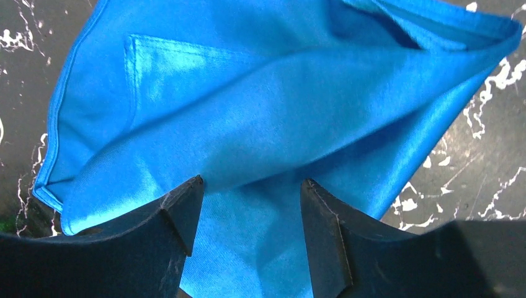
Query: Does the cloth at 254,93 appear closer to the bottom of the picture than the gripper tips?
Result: no
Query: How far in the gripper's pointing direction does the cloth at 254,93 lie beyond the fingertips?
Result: 3 cm
